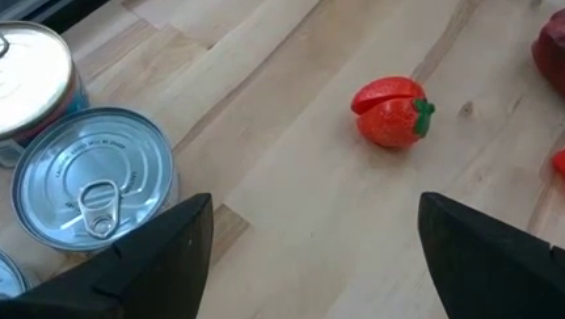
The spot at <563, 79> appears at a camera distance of 299 millimeters.
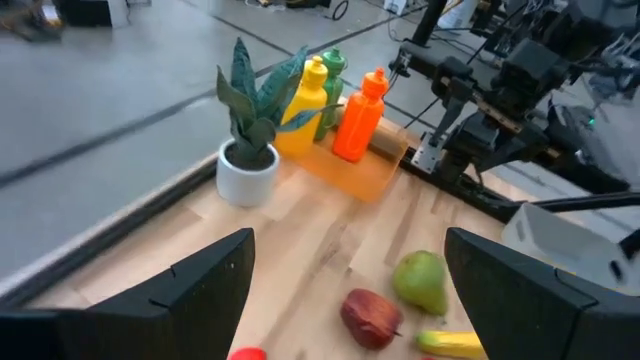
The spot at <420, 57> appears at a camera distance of 965 millimeters.
